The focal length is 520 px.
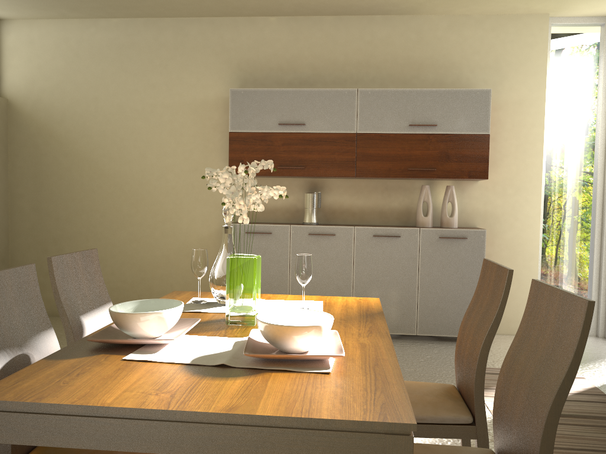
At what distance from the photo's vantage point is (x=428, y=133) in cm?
462

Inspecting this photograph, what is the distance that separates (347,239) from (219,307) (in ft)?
8.69

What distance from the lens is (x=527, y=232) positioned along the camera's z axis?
4.92 metres

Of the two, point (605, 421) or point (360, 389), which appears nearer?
point (360, 389)

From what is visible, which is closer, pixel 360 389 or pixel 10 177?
pixel 360 389

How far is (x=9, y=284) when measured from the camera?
1629 millimetres

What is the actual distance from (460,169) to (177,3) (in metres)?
2.93

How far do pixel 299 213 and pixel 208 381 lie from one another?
12.5ft

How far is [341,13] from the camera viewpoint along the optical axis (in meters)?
4.90

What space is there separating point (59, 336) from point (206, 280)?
1.40 metres

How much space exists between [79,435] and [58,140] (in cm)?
475

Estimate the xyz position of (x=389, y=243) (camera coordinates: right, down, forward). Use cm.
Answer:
(78, 15, 470)

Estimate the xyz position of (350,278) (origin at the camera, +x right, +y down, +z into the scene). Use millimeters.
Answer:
(425, 463, 4744)

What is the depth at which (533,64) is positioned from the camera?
484cm

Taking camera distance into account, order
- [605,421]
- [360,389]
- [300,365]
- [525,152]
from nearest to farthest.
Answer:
1. [360,389]
2. [300,365]
3. [605,421]
4. [525,152]

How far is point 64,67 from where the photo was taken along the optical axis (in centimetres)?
523

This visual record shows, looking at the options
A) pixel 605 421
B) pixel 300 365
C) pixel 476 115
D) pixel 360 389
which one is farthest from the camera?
pixel 476 115

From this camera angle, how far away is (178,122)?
5.16 m

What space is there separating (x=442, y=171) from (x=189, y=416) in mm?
3898

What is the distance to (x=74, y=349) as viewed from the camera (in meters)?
1.57

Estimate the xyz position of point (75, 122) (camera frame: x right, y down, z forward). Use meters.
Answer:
(-2.28, -1.05, 5.25)

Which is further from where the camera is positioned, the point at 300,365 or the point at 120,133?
the point at 120,133

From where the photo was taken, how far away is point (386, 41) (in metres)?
4.94
